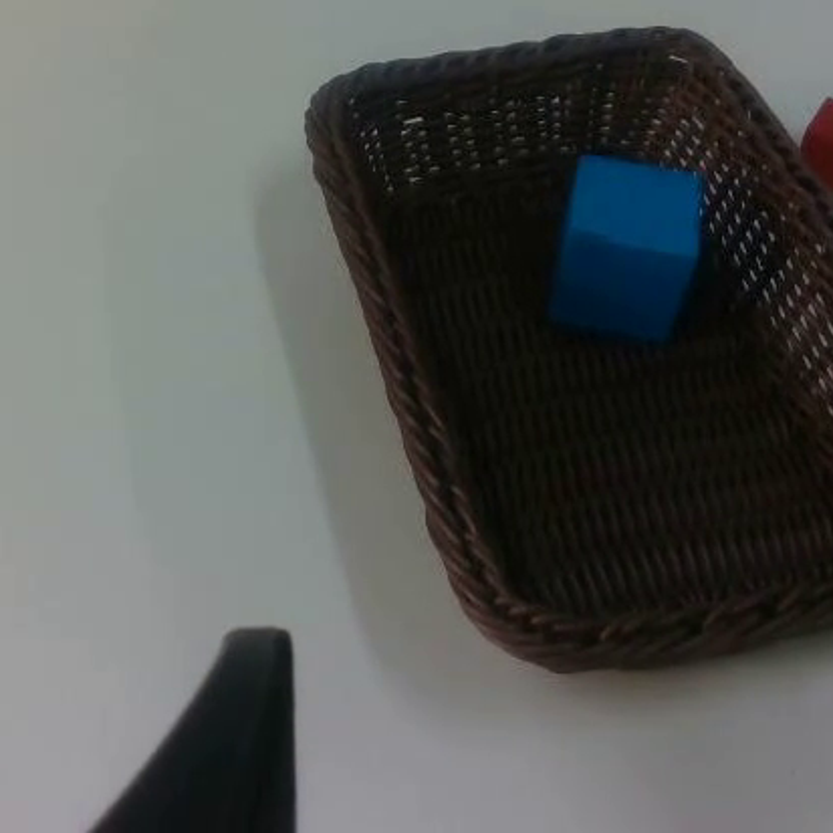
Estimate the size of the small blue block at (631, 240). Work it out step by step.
True span ~ 6.8 cm
Edge pixels: (614, 333), (645, 166)
Span in pixels = sqrt((645 - 614)**2 + (333 - 166)**2) = 170 px
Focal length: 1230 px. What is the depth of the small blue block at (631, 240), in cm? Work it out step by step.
Depth = focal length * true span / span in pixels = 1230 * 6.8 / 170 = 49.2 cm
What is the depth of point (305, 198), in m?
0.59
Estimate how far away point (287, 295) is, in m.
0.55
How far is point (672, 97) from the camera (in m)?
0.56
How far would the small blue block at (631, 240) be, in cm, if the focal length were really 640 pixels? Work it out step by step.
Depth = focal length * true span / span in pixels = 640 * 6.8 / 170 = 25.6 cm
